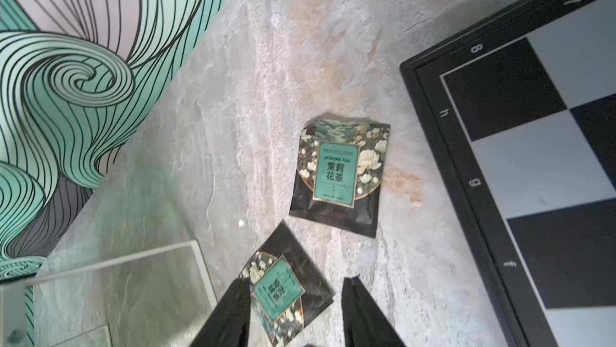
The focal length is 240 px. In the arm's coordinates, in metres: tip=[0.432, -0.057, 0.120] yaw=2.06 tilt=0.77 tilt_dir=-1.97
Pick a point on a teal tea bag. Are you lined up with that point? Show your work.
Teal tea bag: at (278, 292)
Going straight down, the gripper lands at: (366, 237)
Error right in the picture ≈ -0.083 m
Error up in the picture ≈ -0.056 m
Picture right, in the arm's axes = (cos(yaw), sin(yaw)) = (cos(2.06), sin(2.06)) = (-0.470, 0.883)
Picture up, in the arm's axes = (-sin(yaw), cos(yaw)) = (-0.883, -0.470)
Move = error right × picture right + error up × picture up = -0.083 × (-0.470, 0.883) + (-0.056) × (-0.883, -0.470) = (0.088, -0.047) m
New position = tip + move = (0.432, -0.057) + (0.088, -0.047) = (0.520, -0.104) m
Length of the move = √(0.088² + (-0.047)²) = 0.100 m
Lined up (within 0.02 m)? 0.100 ≥ 0.02, so no
